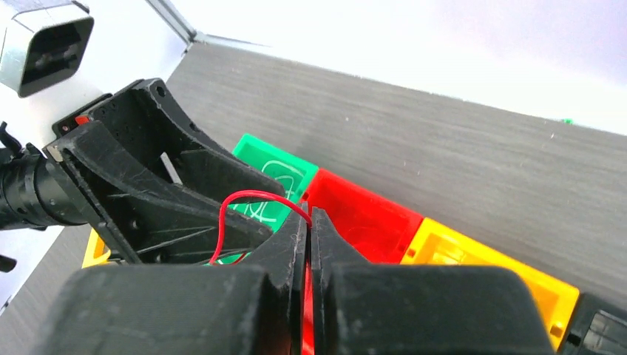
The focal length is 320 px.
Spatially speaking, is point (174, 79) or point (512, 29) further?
point (174, 79)

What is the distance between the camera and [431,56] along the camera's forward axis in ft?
1.366

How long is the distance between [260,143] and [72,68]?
0.734ft

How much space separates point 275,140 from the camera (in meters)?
0.491

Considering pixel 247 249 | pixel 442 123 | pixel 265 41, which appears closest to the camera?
pixel 247 249

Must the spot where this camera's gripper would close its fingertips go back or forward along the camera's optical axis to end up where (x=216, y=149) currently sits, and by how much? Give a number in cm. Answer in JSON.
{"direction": "forward", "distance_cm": 7.7}

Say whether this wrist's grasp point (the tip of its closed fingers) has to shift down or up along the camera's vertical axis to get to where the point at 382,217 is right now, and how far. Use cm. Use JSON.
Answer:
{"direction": "down", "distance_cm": 2.2}

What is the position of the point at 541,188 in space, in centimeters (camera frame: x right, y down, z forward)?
(23.8, 1.1, 33.4)

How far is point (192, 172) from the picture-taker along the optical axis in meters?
0.232

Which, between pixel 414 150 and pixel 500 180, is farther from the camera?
pixel 414 150

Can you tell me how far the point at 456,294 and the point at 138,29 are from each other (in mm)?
792

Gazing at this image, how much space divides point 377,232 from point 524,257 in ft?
0.489

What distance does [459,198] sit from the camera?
360 millimetres

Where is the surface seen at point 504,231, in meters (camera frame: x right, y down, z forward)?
(0.197, 0.055, 0.331)

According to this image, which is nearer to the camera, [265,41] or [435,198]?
[435,198]

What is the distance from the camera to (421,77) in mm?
444

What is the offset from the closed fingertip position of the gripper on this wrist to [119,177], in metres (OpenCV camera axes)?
(-0.098, -0.018, 0.014)

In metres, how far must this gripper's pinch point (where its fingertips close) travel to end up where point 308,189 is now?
0.193

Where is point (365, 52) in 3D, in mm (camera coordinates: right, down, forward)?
(75, -188, 478)

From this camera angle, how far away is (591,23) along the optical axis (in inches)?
11.11

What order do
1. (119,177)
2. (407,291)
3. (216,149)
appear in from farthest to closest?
(216,149), (119,177), (407,291)

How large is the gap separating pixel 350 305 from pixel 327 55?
0.537 metres

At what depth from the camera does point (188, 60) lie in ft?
2.172

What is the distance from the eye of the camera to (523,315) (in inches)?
1.25

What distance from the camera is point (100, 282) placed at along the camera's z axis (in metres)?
0.033

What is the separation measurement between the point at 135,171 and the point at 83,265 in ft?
1.550

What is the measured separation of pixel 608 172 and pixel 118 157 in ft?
1.398
